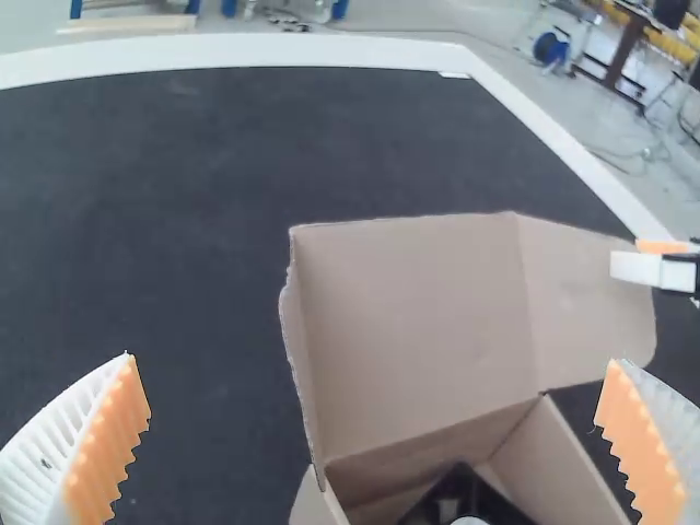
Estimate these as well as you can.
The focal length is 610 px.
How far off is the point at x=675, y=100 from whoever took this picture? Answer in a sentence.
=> Seen from the camera, the point at x=675, y=100 lies at a depth of 368.7 centimeters.
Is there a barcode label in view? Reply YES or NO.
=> NO
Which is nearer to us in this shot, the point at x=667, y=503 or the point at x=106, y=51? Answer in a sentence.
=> Between the point at x=667, y=503 and the point at x=106, y=51, the one that comes first in depth is the point at x=667, y=503.
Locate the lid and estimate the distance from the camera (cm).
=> x=438, y=317, 35.0 centimeters
